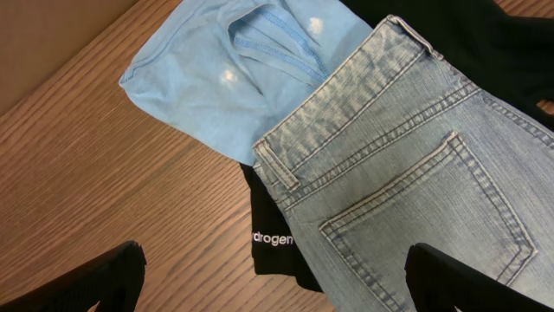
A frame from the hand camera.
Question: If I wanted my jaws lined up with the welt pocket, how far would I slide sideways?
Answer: Right by 13.1 centimeters.

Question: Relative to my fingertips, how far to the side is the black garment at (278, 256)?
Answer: Right by 0.3 centimeters.

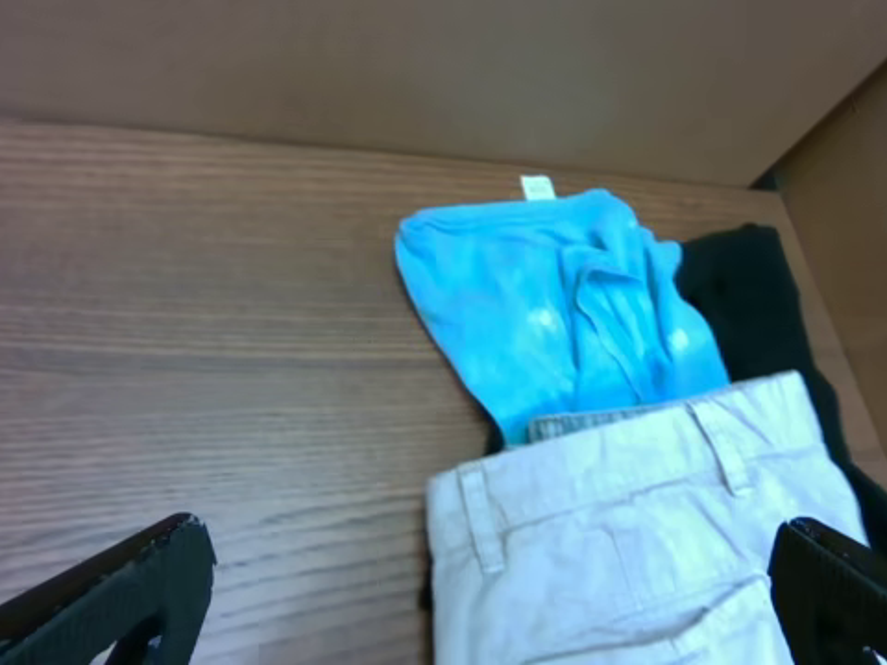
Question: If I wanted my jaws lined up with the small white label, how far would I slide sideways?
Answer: Right by 3.6 centimeters.

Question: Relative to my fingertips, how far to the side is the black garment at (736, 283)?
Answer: Right by 18.0 centimeters.

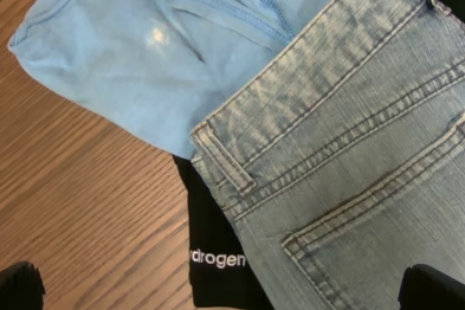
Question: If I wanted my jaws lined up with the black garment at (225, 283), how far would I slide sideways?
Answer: Right by 0.3 centimeters.

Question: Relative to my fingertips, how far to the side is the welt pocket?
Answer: Right by 13.1 centimeters.

